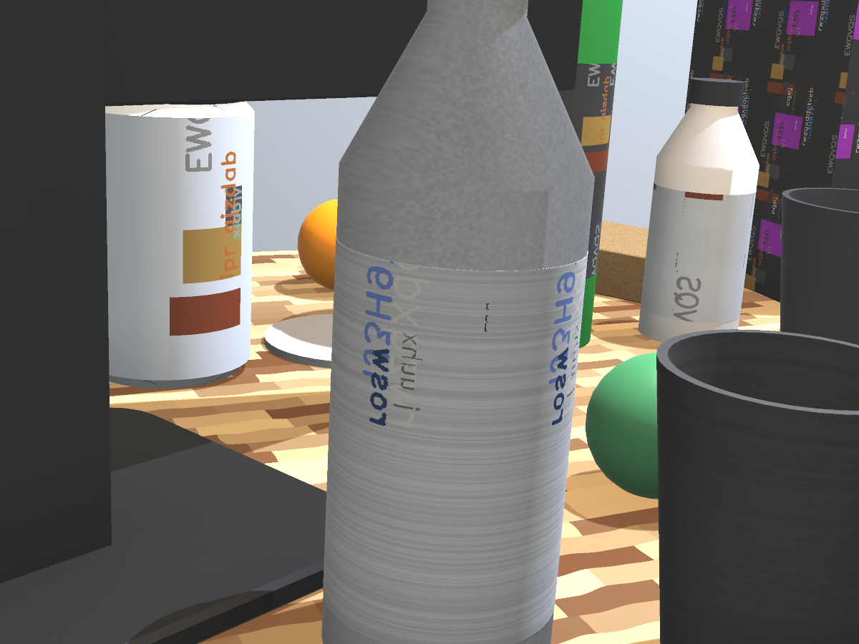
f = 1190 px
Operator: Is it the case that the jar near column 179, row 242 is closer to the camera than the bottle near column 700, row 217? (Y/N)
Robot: Y
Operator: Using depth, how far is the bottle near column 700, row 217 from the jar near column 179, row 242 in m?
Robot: 0.289 m
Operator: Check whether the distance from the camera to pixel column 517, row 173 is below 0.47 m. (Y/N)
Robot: Y
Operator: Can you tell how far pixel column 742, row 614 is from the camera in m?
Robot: 0.311 m
